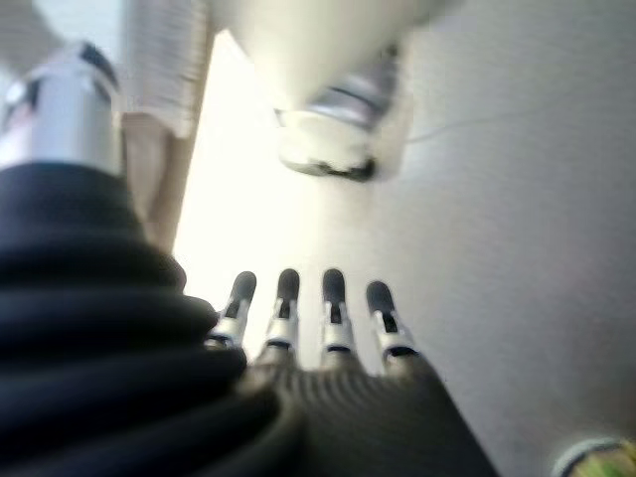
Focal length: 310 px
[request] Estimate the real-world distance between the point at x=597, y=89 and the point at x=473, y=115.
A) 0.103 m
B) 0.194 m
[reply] B
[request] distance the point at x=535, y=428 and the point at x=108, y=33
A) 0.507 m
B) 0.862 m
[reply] B
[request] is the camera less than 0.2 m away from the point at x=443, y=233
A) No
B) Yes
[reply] A
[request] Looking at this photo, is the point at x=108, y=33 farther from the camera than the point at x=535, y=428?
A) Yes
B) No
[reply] B
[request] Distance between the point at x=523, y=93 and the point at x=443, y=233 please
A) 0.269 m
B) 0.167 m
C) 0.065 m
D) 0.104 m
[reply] A
